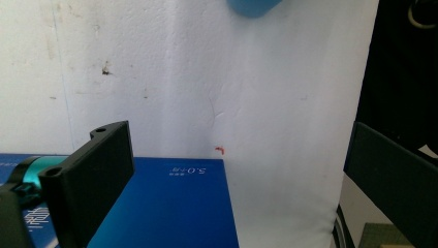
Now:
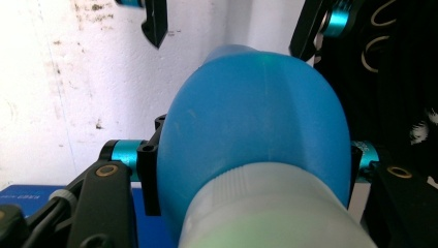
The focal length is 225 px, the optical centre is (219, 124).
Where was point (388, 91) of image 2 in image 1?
out of view
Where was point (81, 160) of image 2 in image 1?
[79, 119]
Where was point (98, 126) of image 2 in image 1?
[105, 71]
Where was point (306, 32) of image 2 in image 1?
moved
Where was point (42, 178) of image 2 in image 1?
[25, 144]
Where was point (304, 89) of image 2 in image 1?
out of view
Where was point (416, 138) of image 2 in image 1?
out of view
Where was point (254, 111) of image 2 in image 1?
out of view
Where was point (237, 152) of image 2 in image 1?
out of view
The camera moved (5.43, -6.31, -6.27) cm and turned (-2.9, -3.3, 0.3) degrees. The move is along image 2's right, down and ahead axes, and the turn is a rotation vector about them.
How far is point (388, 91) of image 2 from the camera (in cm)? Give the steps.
Same point in image 1: out of view, so can't triangulate
Depth: about 31.9 cm
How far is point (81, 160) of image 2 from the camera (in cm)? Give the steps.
Same point in image 1: (79, 119)
Lens distortion: small
Corrected for the turn = (79, 119) rotated by (2.9, 3.3, -0.3) degrees = (96, 109)
Parallax in y = 109 - 160 = -51 px
Pixels from centre = 109 - 124 = -15 px
Depth = (focal length * move down - pixels from centre * move ahead) / parallax = (225 * (-6.31) - (-15) * (-6.27)) / (-51) = (-1419.75 - 94.05) / (-51) = -1513.8 / (-51) = 29.7 cm
